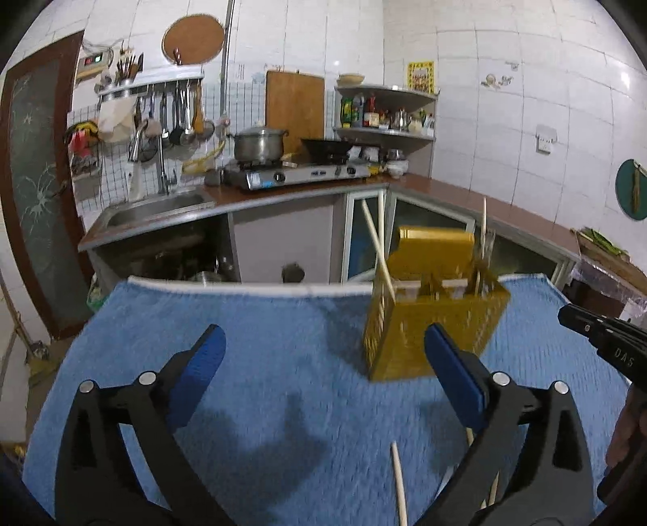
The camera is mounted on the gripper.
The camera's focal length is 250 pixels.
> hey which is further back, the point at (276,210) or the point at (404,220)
the point at (404,220)
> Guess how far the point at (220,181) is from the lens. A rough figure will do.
1.2 metres
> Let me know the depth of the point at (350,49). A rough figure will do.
1.4 metres
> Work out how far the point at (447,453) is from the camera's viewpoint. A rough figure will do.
0.2 metres
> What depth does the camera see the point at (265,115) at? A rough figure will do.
1.3 metres
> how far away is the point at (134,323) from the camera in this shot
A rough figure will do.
0.3 metres
